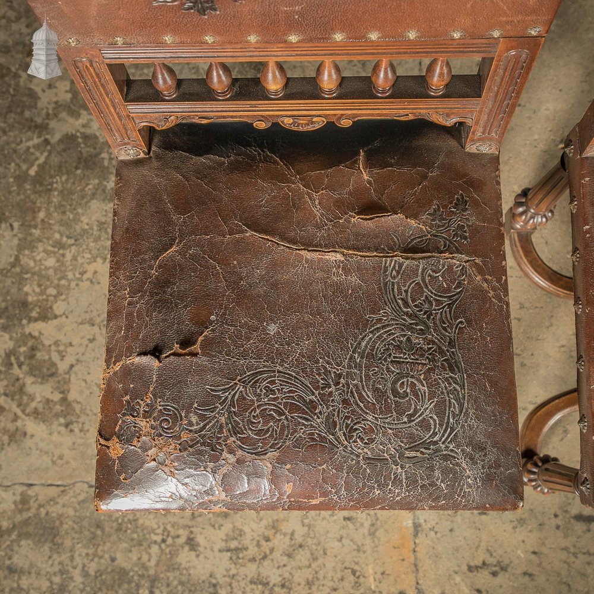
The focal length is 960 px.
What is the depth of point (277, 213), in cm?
108.8
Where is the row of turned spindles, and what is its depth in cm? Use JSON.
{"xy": [322, 79], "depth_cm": 98.5}
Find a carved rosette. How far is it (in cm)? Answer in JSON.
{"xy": [302, 122], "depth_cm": 103.8}
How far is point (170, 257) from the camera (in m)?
1.079
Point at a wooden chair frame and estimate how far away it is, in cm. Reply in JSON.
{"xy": [299, 111], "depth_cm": 102.3}
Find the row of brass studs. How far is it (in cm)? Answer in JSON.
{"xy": [579, 310], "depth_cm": 102.9}
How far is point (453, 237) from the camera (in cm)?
107.5
